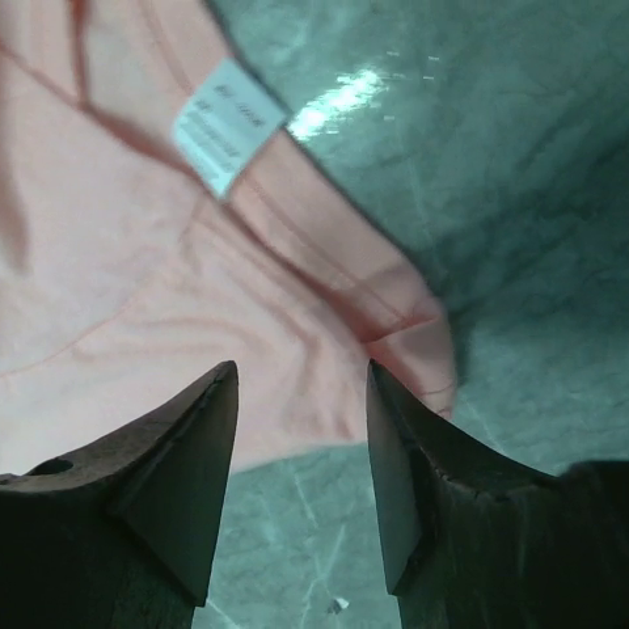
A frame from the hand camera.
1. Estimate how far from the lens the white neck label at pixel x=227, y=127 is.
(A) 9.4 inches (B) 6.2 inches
B
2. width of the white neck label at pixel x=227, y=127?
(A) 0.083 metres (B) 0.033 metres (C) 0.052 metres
B
